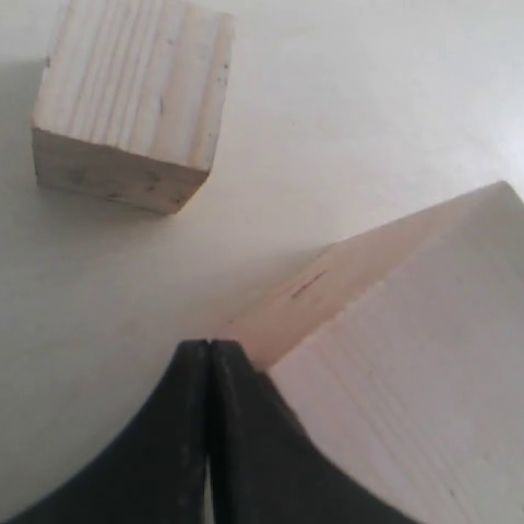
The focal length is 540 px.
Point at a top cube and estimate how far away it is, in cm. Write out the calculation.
Pixel: (129, 109)
Edges: (44, 77), (220, 118)
Size in pixels = sqrt((220 - 44)**2 + (118 - 77)**2) = 181 px
Physical size ~ 4.8 cm
Distance = focal length * physical size / size in pixels = 540 * 4.8 / 181 = 14.3 cm
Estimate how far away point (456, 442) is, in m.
0.113
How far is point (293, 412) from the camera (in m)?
0.104
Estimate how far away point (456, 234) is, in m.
0.122
